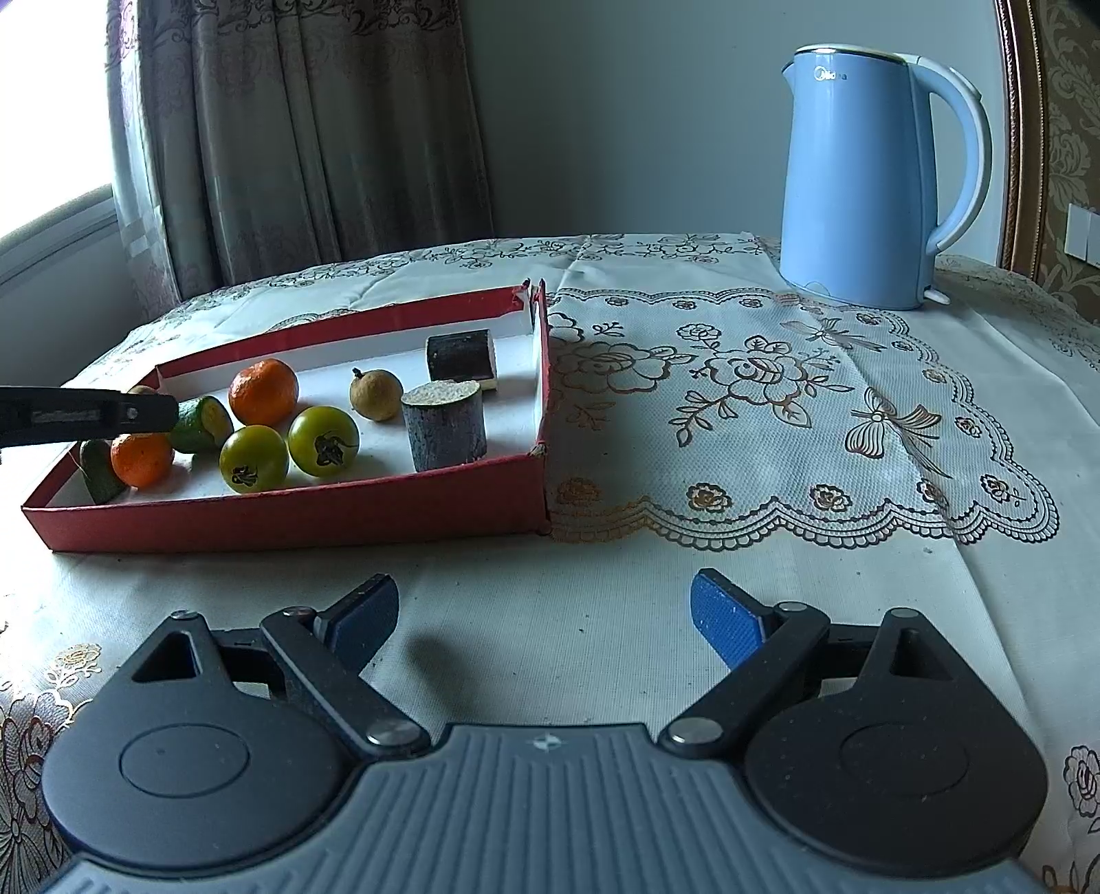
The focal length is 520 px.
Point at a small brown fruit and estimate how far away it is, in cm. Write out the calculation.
Pixel: (376, 393)
Endpoints: (371, 420), (380, 369)
Span in the image = √((380 - 371)² + (420 - 369)²) = 52 px
Actual span ≈ 2.7 cm
Distance = focal length × actual span / span in the image = 520 × 2.7 / 52 = 27.0 cm
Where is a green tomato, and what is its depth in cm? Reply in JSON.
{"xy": [322, 439], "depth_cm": 21.4}
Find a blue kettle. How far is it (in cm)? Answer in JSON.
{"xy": [865, 237], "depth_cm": 33.3}
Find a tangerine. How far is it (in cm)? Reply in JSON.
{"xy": [265, 389], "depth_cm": 26.3}
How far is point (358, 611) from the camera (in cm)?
10.7
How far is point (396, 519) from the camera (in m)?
0.175
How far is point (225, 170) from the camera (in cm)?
67.1
